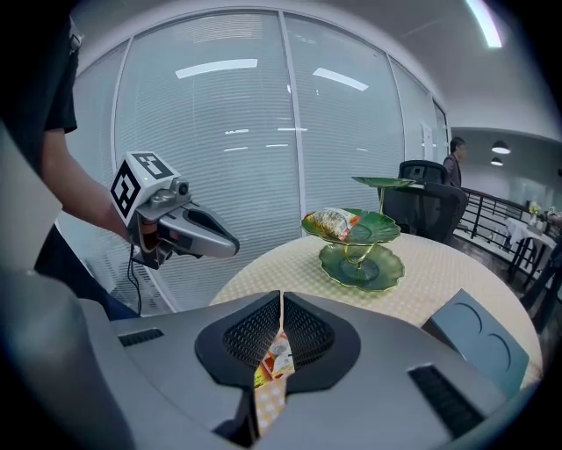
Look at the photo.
> What is the distance between the camera and the spot at pixel 173,153?
I'd estimate 51.9 centimetres.
> What is the distance between the camera and the spot at pixel 289,175?
I'd estimate 72.6 centimetres.
> What is the distance between the camera and the spot at pixel 236,162?
I'd estimate 63.1 centimetres.
> What is the distance between the camera and the spot at pixel 240,295?
I'd estimate 32.5 centimetres.
